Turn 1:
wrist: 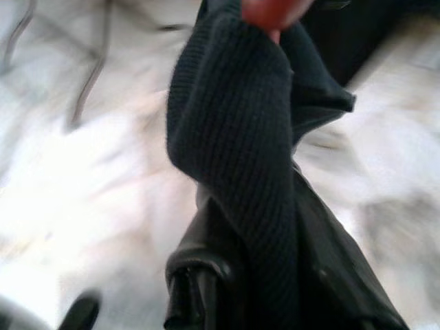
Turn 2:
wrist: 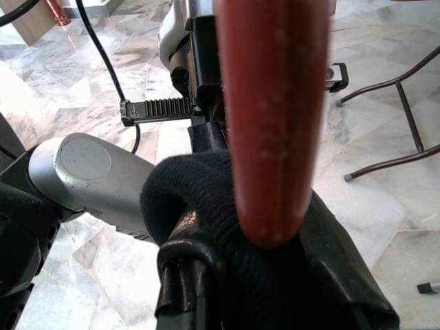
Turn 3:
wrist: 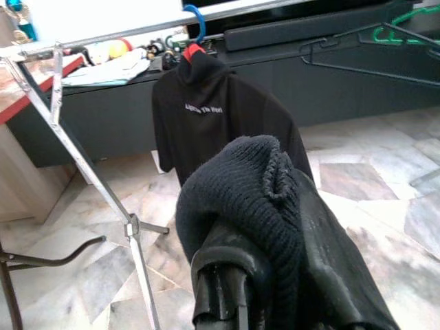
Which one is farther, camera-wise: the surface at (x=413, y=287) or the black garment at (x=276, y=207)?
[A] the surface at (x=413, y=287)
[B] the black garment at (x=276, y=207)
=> [A]
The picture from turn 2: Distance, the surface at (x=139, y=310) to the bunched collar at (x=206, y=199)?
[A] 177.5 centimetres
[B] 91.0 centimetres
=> [B]
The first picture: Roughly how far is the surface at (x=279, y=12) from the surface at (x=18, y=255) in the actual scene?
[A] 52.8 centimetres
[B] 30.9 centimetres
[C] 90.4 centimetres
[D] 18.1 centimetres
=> [C]
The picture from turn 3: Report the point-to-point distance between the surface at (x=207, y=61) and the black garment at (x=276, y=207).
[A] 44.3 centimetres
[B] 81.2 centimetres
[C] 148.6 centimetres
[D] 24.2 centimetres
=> [A]
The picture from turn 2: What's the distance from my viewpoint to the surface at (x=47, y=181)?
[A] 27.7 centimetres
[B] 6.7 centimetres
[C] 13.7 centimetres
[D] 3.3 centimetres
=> [A]
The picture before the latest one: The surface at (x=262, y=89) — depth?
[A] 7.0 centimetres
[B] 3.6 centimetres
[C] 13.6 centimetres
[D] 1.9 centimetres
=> [A]
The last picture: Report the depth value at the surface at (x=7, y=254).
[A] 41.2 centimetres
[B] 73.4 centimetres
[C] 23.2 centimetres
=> [B]
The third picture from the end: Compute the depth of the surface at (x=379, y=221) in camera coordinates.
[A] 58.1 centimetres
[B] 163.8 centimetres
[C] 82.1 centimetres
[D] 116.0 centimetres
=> [C]
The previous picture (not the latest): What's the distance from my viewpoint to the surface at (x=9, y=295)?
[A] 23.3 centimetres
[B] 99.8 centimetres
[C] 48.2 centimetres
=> [A]
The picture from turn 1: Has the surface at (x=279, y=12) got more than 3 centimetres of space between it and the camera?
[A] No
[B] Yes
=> [B]
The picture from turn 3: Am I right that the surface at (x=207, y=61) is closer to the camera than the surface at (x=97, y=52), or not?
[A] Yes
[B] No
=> [A]
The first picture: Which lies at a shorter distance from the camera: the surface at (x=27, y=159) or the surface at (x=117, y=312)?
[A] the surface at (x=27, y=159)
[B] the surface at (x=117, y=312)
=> [B]
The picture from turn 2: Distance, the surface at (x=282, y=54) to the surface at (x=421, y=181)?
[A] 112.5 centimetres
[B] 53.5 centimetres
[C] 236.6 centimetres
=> [A]
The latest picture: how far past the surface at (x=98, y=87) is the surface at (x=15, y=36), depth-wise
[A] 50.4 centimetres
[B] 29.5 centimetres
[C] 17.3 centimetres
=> [C]
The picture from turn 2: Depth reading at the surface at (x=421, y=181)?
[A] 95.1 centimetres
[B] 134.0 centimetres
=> [A]
